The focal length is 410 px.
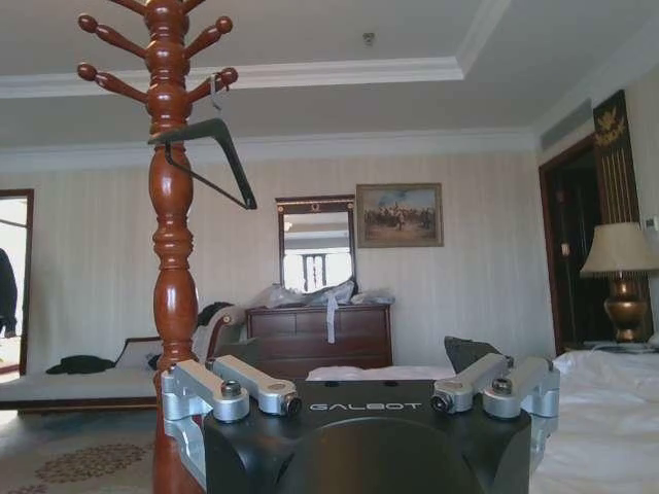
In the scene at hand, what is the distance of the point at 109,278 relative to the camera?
382.3 centimetres

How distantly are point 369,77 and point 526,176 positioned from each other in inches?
77.11

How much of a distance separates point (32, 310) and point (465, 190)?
4265 mm

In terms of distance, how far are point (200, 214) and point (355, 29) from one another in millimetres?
2197

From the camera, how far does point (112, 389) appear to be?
117.57 inches

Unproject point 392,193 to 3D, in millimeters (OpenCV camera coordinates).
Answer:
(585, -563, 3902)

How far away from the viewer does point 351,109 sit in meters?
3.39

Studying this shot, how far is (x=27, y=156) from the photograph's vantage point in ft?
12.98

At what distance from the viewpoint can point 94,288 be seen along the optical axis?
381.0 cm

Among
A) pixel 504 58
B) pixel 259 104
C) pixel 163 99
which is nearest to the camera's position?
pixel 163 99

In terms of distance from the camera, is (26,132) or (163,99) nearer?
(163,99)

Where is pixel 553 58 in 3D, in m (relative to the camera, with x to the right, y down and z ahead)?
(1.531, -1.345, 2.784)

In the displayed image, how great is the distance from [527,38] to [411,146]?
1.52 m

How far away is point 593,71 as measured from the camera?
296.9 cm

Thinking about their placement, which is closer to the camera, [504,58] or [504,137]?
[504,58]

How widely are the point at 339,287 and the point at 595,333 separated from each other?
90.35 inches

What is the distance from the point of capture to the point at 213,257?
3833 millimetres

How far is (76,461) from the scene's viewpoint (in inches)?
98.48

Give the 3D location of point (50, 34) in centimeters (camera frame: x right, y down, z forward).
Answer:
(-175.2, -136.3, 251.2)

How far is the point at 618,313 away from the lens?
247.4 cm

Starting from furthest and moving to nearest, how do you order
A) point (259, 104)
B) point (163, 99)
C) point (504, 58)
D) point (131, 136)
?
point (131, 136)
point (259, 104)
point (504, 58)
point (163, 99)

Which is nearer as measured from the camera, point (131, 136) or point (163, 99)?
point (163, 99)

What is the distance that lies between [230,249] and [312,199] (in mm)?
914
